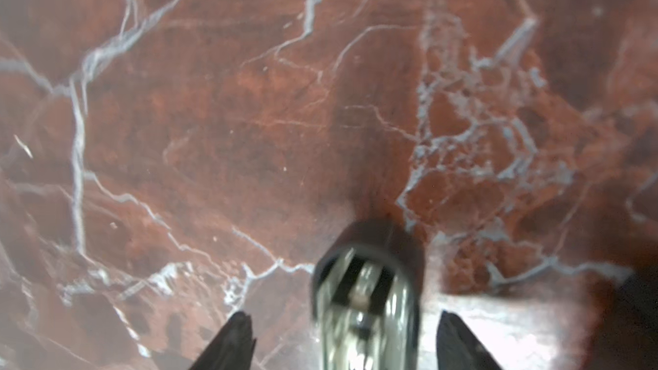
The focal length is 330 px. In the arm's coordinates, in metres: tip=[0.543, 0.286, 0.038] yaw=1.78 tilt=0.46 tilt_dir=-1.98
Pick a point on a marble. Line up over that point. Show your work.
Marble: pixel (217, 50)
Going straight down, the gripper lands at: (361, 280)
Gap right in the image ≈ -0.053 m
Gap up in the image ≈ 0.074 m
Image right, in the arm's axes = (cos(yaw), sin(yaw)) = (cos(1.78), sin(1.78)) = (-0.208, 0.978)
Image up, in the arm's axes = (-sin(yaw), cos(yaw)) = (-0.978, -0.208)
Move = gap right · image right + gap up · image up = -0.053 · (-0.208, 0.978) + 0.074 · (-0.978, -0.208) = (-0.061, -0.067) m
New position = tip + move = (0.543, 0.286) + (-0.061, -0.067) = (0.482, 0.219) m
Distance to move = √((-0.061)² + (-0.067)²) = 0.091 m
Lined up already (within 0.02 m)? 0.091 ≥ 0.02, so no
